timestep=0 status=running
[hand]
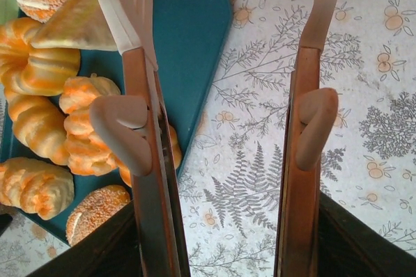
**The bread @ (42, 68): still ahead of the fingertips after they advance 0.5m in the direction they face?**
No.

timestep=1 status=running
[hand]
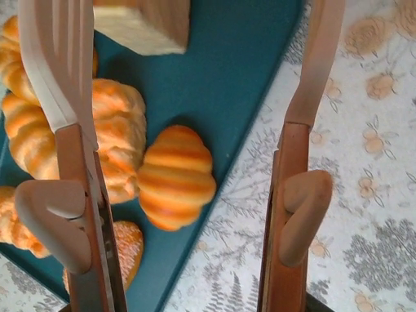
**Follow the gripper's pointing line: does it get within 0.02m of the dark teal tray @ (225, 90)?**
No.

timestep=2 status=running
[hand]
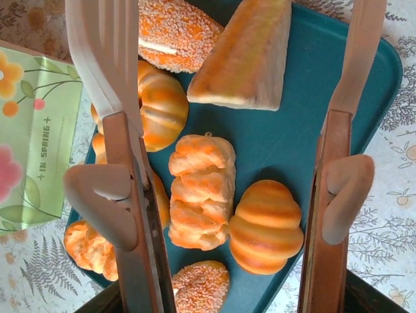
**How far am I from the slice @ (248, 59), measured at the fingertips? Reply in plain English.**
I estimate 0.161m.

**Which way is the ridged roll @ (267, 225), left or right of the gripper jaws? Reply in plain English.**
Pretty sure it's right.

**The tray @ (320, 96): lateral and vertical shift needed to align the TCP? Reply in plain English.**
Move the gripper 0.078m right and 0.021m up.

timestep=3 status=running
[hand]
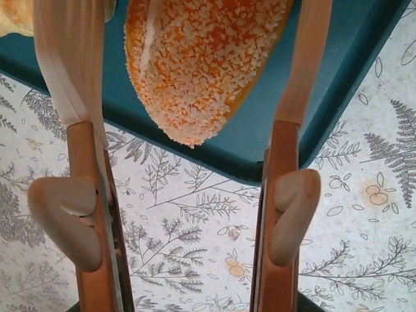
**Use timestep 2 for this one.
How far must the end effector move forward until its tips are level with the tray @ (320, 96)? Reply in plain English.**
Estimated 0.199m.

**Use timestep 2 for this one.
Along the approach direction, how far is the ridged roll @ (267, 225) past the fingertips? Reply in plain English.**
0.138m or so.

